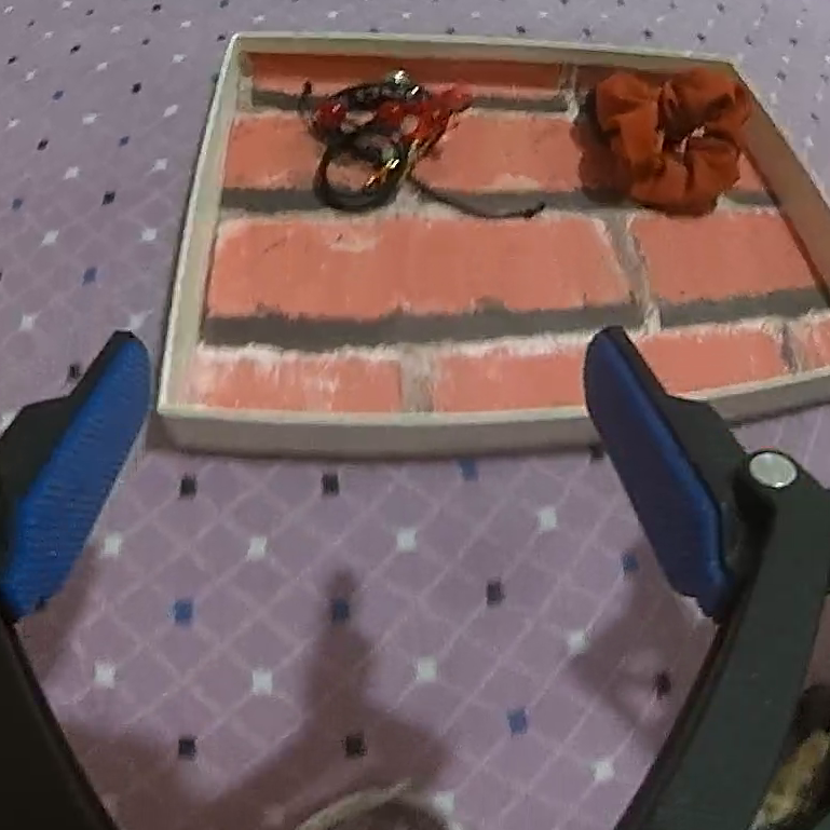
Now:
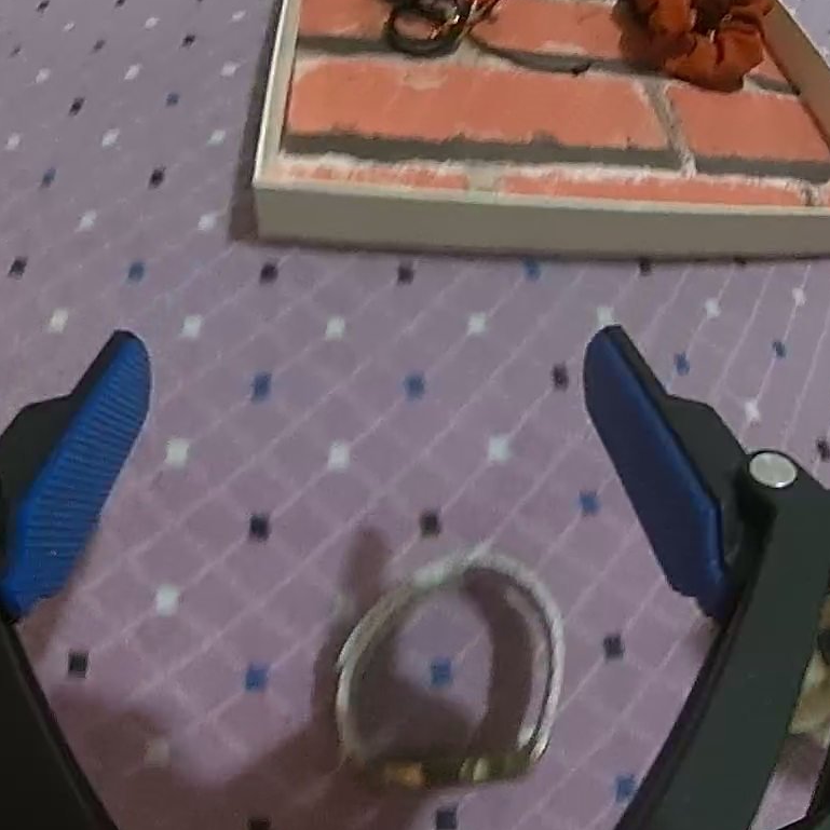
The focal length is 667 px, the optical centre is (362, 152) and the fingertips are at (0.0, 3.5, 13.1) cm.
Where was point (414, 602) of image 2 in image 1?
[339, 820]
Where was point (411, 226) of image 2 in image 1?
[334, 441]
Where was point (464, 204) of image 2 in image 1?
[395, 426]
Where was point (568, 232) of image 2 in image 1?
[509, 436]
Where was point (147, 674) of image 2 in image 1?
out of view
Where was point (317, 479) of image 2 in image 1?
[242, 703]
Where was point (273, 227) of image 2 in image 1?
[190, 440]
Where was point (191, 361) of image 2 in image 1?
[113, 582]
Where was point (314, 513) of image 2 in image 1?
[240, 735]
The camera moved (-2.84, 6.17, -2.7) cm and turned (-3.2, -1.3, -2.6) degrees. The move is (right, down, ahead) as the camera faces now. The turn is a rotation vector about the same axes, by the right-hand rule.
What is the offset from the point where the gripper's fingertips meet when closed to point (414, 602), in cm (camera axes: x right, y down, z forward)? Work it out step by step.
In image 1: (339, 820)
Lens distortion: too large to triangulate
Estimated depth ≈ 16.3 cm
Right of the camera ≈ 1.5 cm
Down from the camera ≈ 13.3 cm
From the fingertips = (right, down, depth) − fingertips = (1.5, 13.3, 16.3) − (0.0, 3.5, 13.1) = (1.5, 9.8, 3.2) cm
Between the fingers? no
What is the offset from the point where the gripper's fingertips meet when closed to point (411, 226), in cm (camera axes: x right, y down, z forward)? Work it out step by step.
In image 1: (334, 441)
Lens distortion: too large to triangulate
Estimated depth ≈ 25.3 cm
Right of the camera = (x − centre x) × depth ÷ focal length = (411 − 362) × 25.3 ÷ 667 = 1.9 cm
Down from the camera = (y − centre y) × depth ÷ focal length = (226 − 152) × 25.3 ÷ 667 = 2.8 cm
From the fingertips = (right, down, depth) − fingertips = (1.9, 2.8, 25.3) − (0.0, 3.5, 13.1) = (1.9, -0.7, 12.2) cm
Between the fingers? no
